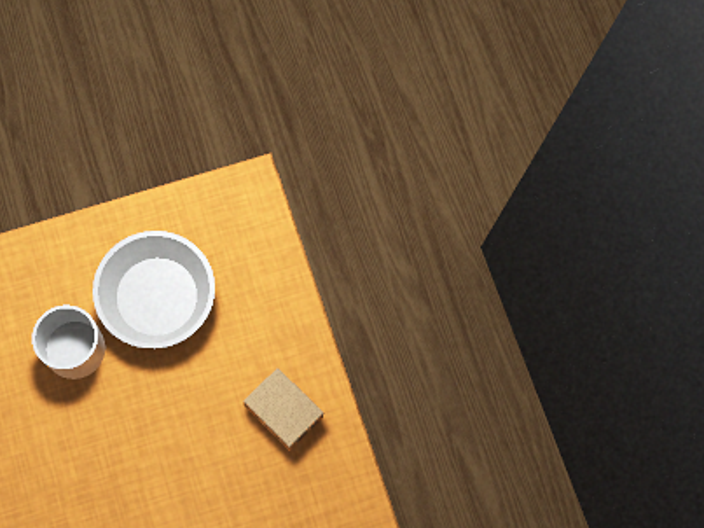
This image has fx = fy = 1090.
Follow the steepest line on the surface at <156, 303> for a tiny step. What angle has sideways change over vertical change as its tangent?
about 90 degrees
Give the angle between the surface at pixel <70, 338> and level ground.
about 0 degrees
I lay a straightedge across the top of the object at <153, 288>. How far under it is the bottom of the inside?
about 2.4 cm
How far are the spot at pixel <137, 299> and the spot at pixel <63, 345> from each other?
about 7.4 cm
